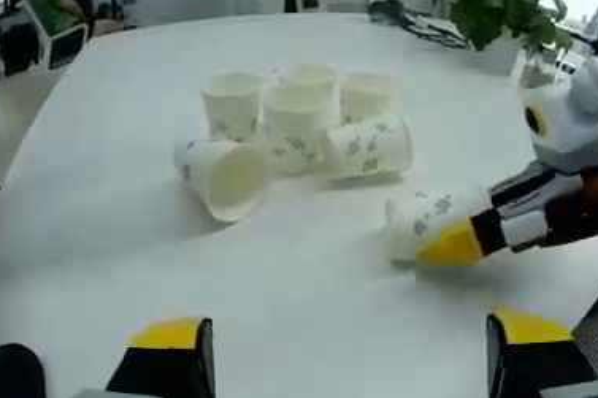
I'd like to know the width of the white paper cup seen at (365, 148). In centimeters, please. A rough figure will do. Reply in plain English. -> Looks like 6 cm.
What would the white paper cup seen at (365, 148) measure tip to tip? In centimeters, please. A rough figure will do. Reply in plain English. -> 9 cm end to end.
